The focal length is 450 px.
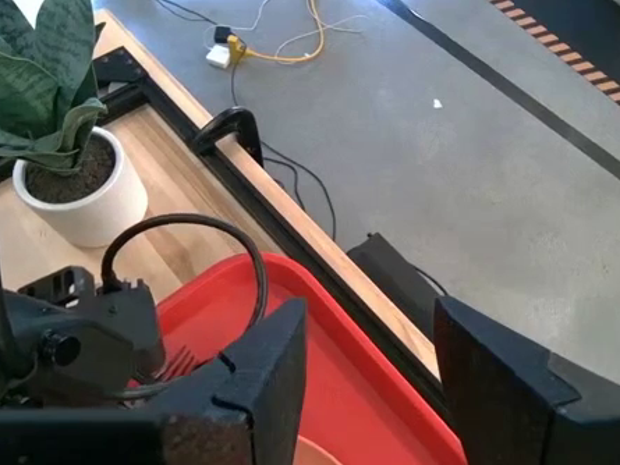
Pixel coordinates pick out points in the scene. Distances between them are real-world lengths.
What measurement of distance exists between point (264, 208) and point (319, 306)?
12.4cm

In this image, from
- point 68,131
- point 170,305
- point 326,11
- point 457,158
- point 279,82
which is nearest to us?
point 68,131

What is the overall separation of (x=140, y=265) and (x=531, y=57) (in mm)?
1905

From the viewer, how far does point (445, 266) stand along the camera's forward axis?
1.395 m

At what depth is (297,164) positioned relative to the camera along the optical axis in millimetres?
1567

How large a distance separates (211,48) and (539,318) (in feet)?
5.088

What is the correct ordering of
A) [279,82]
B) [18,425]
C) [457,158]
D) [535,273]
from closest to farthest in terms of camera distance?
1. [18,425]
2. [535,273]
3. [457,158]
4. [279,82]

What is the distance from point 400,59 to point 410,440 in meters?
1.707

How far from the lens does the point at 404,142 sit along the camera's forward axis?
161.6cm

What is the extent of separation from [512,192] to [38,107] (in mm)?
1486

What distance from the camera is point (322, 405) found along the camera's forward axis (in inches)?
15.29

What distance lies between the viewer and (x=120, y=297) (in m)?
0.296

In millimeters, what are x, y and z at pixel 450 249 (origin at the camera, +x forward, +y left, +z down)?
(1420, -450, 55)

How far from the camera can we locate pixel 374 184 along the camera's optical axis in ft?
5.032

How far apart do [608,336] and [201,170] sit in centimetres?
132.8

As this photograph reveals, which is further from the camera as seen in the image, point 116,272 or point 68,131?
point 116,272

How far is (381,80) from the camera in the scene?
5.761 ft

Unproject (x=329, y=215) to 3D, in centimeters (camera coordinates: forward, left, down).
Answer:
(147.9, -6.6, -5.7)

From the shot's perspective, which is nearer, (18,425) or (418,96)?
(18,425)

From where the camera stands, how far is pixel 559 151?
63.05 inches

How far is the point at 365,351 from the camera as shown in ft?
1.267

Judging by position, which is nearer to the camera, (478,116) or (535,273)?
(535,273)

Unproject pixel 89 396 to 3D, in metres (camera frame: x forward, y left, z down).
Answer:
(0.211, 0.101, 0.075)
